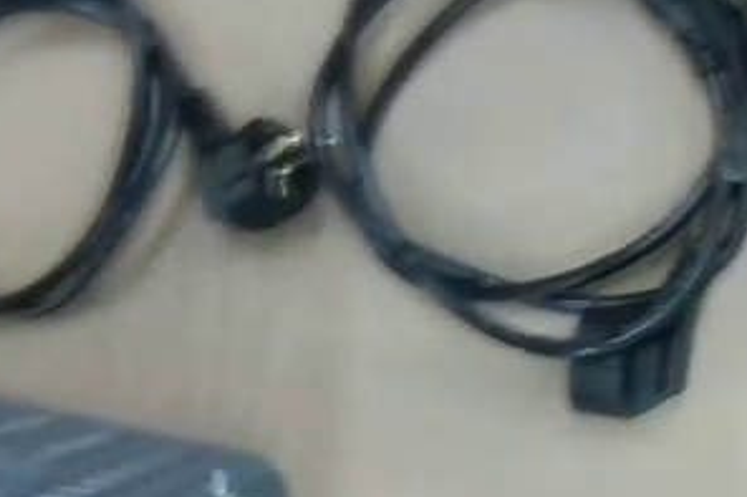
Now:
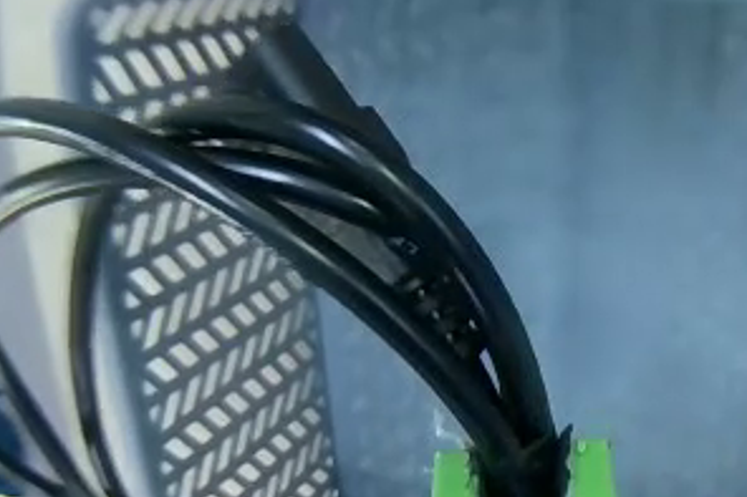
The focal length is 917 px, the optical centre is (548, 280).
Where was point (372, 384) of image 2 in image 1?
out of view
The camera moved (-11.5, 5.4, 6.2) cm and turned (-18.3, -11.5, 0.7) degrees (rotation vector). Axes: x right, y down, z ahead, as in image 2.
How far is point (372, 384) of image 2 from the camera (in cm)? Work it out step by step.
Same point in image 1: out of view, so can't triangulate
Depth ~ 41.2 cm
